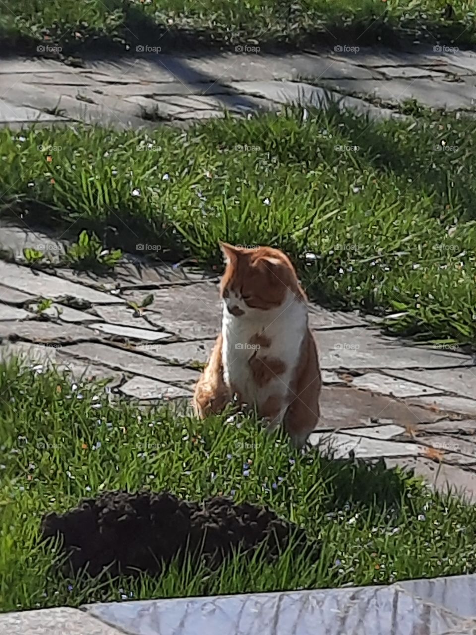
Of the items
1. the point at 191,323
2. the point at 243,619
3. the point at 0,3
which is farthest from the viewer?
the point at 0,3

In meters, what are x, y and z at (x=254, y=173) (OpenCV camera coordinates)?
(0.08, -0.73, 6.63)

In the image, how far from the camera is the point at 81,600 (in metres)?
3.04

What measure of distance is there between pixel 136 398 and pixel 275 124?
295 cm

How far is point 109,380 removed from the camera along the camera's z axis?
4.70 meters

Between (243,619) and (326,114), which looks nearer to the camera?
(243,619)

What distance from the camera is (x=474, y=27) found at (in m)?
10.5

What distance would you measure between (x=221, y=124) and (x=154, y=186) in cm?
105

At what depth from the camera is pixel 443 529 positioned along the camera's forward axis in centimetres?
367

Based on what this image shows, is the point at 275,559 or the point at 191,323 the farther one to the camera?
the point at 191,323

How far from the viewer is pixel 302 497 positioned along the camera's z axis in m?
3.70

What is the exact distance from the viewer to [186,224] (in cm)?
605

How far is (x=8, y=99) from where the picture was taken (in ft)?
24.6

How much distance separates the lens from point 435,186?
6961 mm

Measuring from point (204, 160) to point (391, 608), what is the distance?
4.14m

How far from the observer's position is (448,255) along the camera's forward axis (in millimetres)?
6176

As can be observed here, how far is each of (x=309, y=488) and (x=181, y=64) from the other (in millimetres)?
5498

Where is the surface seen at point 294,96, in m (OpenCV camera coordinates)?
(0.35, -1.36, 8.14)

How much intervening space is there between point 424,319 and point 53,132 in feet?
7.53

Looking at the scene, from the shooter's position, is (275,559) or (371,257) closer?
(275,559)

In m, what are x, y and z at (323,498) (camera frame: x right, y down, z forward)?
(0.24, 0.51, 3.74)

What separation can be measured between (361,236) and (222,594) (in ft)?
10.7

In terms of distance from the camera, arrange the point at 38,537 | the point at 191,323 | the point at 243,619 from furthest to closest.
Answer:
the point at 191,323 → the point at 38,537 → the point at 243,619
